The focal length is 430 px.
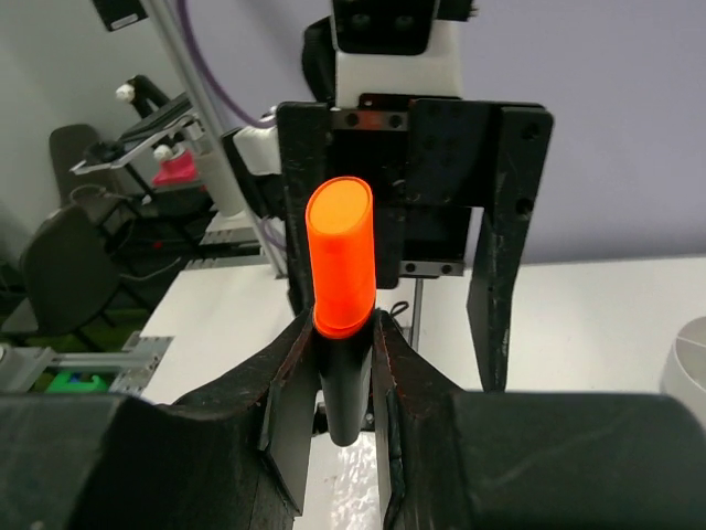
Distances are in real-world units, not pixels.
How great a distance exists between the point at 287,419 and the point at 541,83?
69.9 centimetres

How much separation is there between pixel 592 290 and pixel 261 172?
60.1 cm

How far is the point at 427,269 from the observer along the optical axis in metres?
0.24

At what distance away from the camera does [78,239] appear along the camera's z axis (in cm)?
159.8

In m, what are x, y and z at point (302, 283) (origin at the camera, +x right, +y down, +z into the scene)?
(-0.031, 0.011, 0.224)

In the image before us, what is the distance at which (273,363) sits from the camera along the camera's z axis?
3.73 inches

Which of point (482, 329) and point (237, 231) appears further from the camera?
point (237, 231)

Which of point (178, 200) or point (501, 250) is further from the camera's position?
point (178, 200)

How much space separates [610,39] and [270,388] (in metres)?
0.72

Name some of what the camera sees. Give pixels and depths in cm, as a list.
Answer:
- cap [340,260]: 10.2 cm

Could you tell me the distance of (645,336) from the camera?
0.67 m

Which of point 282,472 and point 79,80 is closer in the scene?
point 282,472

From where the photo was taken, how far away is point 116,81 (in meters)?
2.11

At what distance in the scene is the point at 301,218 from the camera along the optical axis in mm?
197

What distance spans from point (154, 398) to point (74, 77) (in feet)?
6.76

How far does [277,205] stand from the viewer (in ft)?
1.87

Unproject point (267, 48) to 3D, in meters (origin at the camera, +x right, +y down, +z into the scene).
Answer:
(-0.149, -0.335, 0.674)

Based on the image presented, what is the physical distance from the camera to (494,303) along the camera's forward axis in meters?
0.18
